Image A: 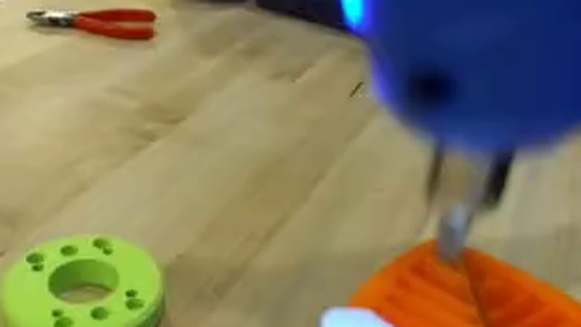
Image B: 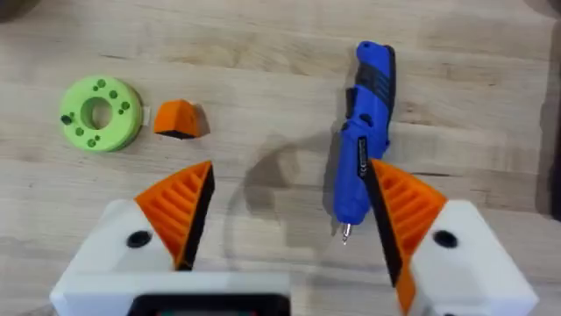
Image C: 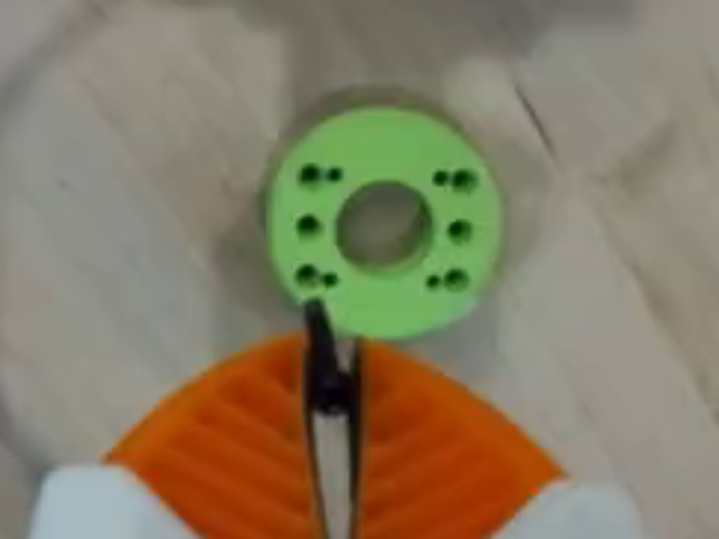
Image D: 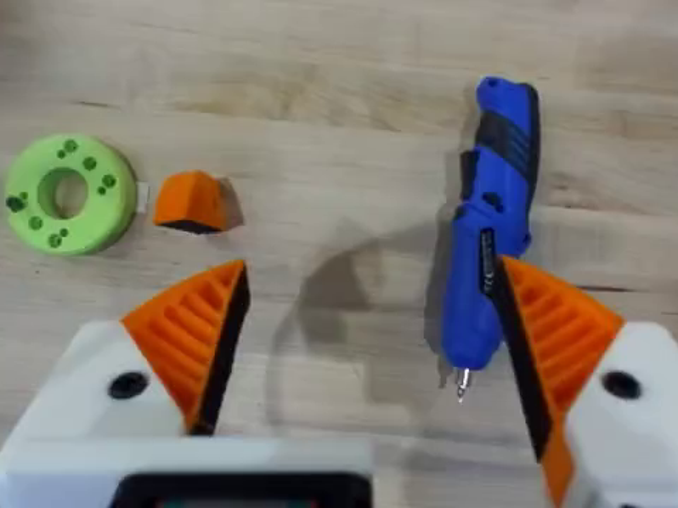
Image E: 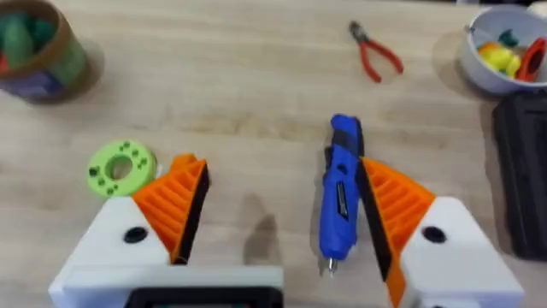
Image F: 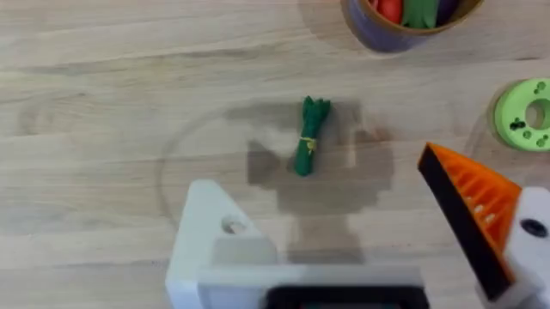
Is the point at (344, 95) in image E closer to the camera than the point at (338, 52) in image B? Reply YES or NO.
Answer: NO
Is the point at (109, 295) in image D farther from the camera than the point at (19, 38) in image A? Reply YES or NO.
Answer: NO
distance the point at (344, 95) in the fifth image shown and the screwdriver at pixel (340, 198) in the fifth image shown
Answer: Approximately 0.191 m
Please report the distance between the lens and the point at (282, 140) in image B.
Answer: Approximately 0.388 m
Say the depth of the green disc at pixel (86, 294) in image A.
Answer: Approximately 0.390 m
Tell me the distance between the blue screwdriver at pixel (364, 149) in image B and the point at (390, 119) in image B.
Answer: Approximately 0.072 m
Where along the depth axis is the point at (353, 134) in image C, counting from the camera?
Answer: Approximately 0.401 m
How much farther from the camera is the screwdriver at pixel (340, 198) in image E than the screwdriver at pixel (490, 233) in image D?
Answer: 0.053 m
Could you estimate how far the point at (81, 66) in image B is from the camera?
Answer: Approximately 0.390 m
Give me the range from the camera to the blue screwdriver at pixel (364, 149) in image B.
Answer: Approximately 0.344 m
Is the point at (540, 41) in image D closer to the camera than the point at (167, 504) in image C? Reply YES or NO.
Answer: NO
